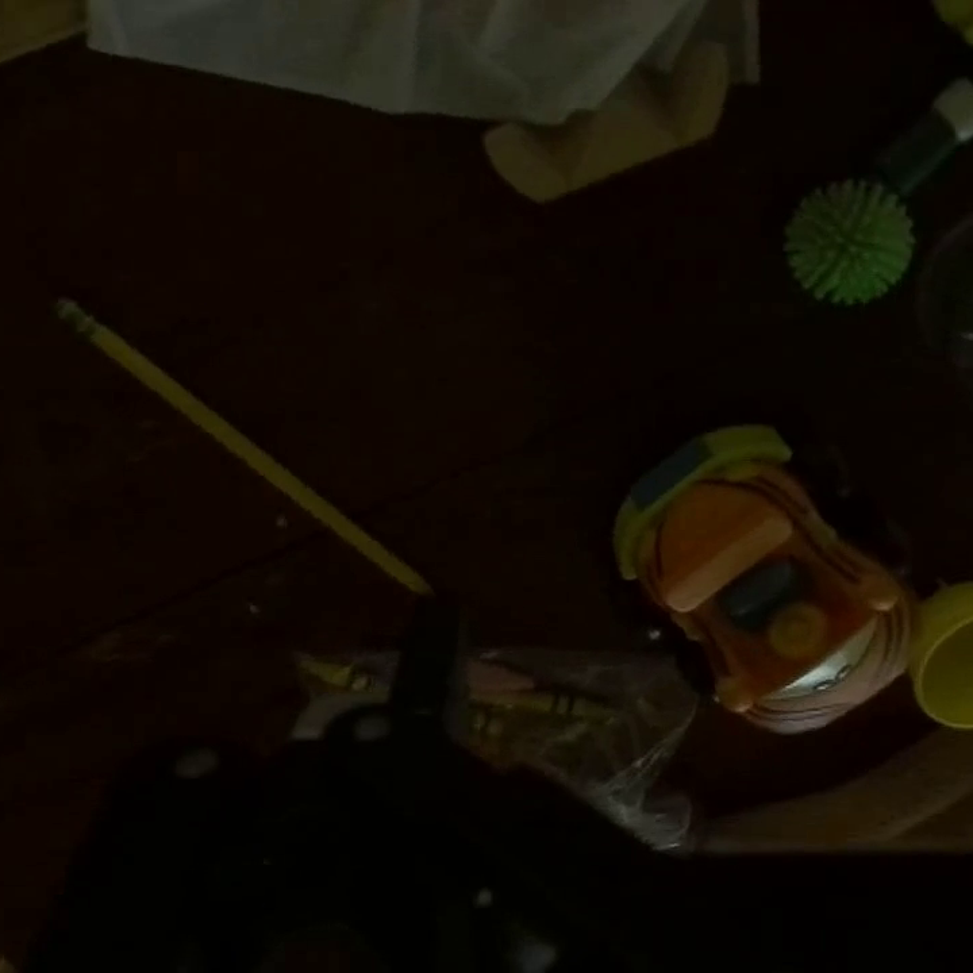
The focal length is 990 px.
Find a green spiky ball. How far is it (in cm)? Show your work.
Location: (850, 243)
Edges: (786, 253), (912, 232)
Size in the image = sqrt((912 - 786)**2 + (253 - 232)**2) = 128 px
Real size ~ 3.9 cm
Depth = focal length * real size / size in the image = 990 * 3.9 / 128 = 30.2 cm
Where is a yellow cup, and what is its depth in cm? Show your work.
Location: (956, 654)
Edges: (952, 727), (958, 584)
Size in the image = sqrt((958 - 952)**2 + (727 - 584)**2) = 143 px
Real size ~ 5.7 cm
Depth = focal length * real size / size in the image = 990 * 5.7 / 143 = 39.5 cm
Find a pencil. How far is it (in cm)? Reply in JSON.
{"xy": [246, 454], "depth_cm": 34.9}
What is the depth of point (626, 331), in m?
0.34
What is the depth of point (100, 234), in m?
0.31
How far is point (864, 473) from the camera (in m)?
0.37
